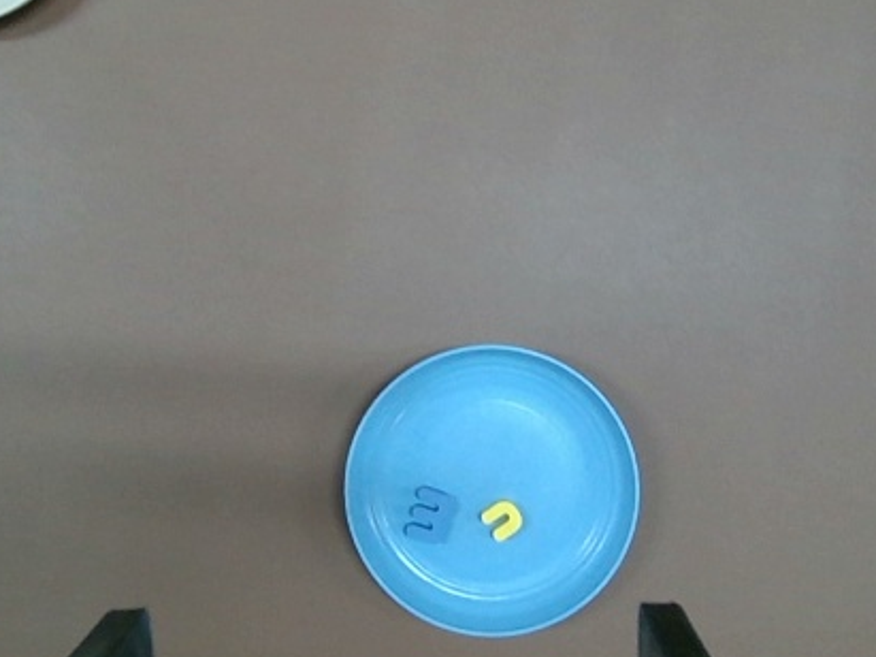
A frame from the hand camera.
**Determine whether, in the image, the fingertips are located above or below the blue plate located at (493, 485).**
below

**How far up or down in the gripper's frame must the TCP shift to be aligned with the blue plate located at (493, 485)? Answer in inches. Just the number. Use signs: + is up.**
-4.0

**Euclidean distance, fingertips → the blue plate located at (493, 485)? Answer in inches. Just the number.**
16.1

